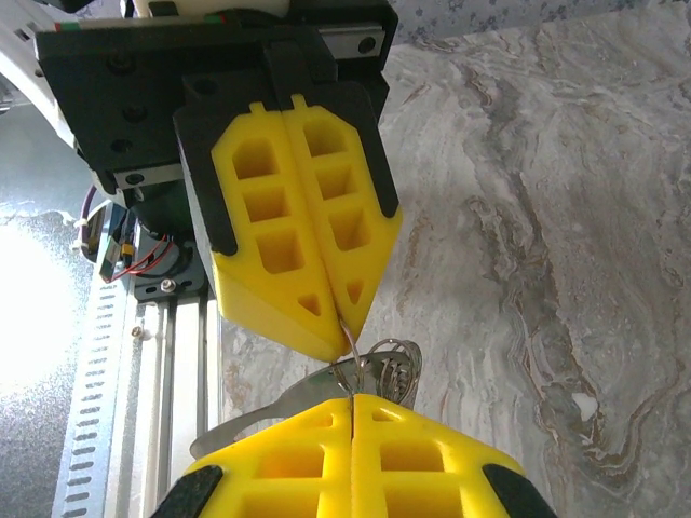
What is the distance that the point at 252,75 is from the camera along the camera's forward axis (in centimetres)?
11.7

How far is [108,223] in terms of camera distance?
466 mm

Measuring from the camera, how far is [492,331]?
1.219 feet

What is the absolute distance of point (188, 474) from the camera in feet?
0.20

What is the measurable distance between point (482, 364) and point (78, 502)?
1.105ft

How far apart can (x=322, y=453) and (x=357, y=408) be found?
15 mm

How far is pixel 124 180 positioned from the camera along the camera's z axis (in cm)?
14.2

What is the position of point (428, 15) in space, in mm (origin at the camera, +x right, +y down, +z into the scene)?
(124, -373, 640)

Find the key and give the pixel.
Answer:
(254, 416)

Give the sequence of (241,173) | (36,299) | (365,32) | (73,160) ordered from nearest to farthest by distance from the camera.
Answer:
(241,173), (365,32), (36,299), (73,160)

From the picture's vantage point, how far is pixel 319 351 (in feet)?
0.36

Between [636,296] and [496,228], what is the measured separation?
0.454ft

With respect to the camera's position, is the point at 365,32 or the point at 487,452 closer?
the point at 487,452

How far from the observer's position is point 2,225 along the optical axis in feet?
1.53

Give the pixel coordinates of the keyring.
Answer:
(394, 365)

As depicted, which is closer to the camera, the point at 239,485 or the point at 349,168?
the point at 239,485

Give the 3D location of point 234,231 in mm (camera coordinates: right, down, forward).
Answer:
(-27, -7, 100)

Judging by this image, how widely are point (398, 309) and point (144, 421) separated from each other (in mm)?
238

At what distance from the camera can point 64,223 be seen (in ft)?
1.52
